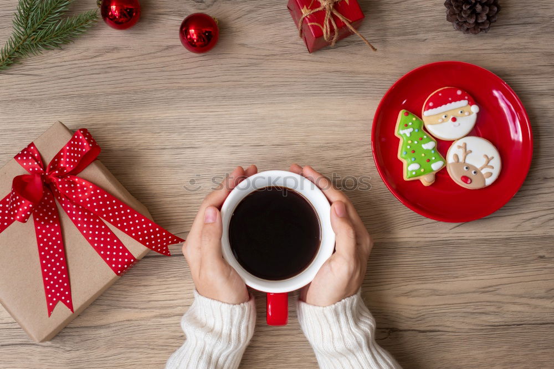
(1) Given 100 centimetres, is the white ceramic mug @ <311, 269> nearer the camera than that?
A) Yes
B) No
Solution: A) Yes
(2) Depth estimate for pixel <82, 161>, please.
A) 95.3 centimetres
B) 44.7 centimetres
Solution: B) 44.7 centimetres
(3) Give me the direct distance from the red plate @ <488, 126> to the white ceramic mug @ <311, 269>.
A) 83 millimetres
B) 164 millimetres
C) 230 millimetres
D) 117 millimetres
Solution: C) 230 millimetres
